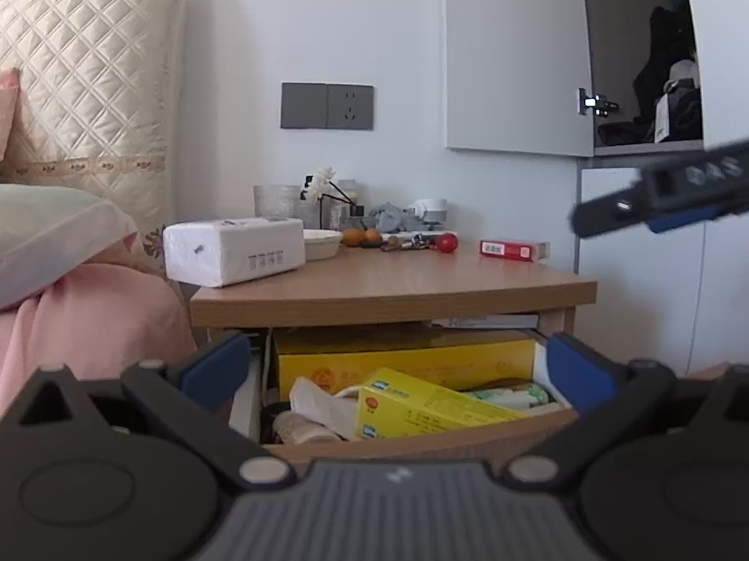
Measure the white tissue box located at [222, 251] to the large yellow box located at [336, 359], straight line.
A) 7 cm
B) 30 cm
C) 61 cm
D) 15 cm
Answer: D
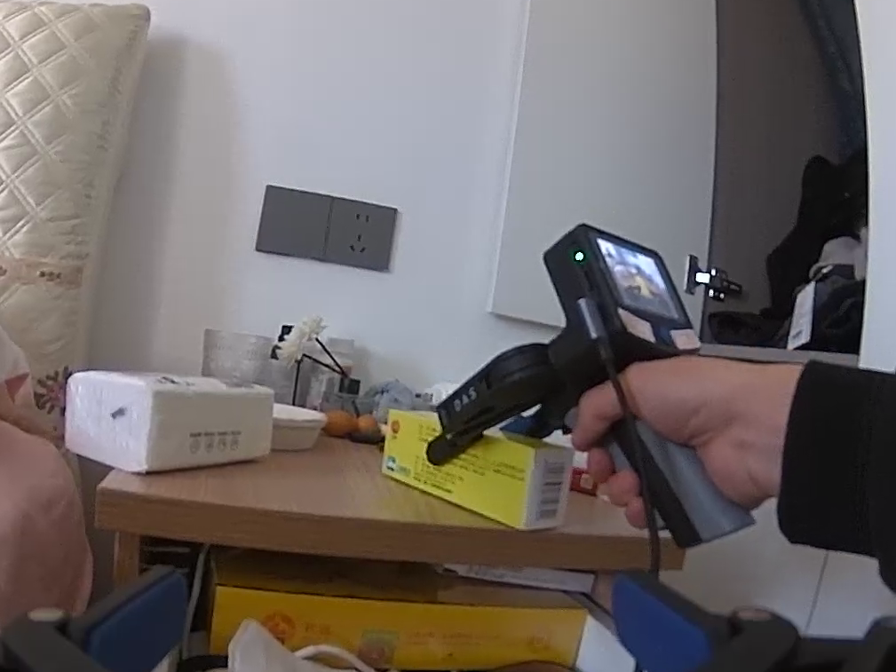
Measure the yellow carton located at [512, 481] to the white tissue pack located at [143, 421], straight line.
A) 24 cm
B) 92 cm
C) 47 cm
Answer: A
